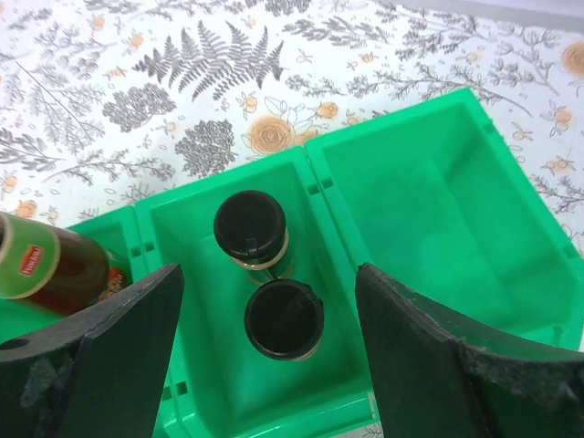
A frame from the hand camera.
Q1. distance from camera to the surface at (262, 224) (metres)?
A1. 0.219 metres from the camera.

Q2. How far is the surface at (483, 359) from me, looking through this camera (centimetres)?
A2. I'd say 6.2 centimetres.

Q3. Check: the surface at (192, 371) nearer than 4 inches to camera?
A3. no

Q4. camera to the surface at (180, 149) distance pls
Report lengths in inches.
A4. About 14.3 inches.

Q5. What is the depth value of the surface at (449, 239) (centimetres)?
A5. Roughly 31.6 centimetres from the viewpoint.

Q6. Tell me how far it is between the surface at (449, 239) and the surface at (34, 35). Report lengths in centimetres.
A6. Around 48.6 centimetres, point to point.

